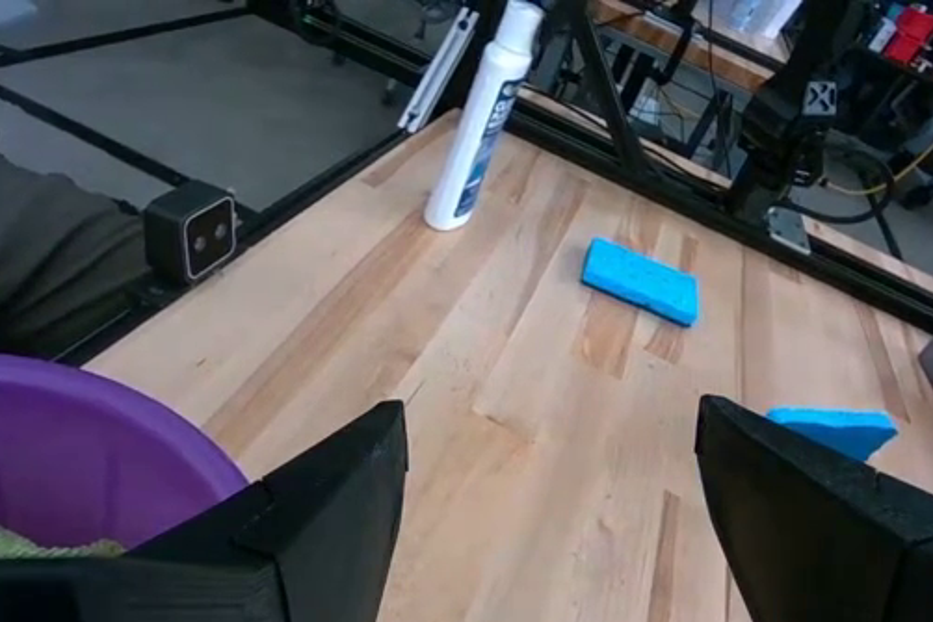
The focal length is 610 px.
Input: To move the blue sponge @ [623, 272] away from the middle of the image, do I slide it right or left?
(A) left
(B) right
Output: (B) right
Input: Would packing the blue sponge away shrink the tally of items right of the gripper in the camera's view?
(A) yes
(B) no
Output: (A) yes
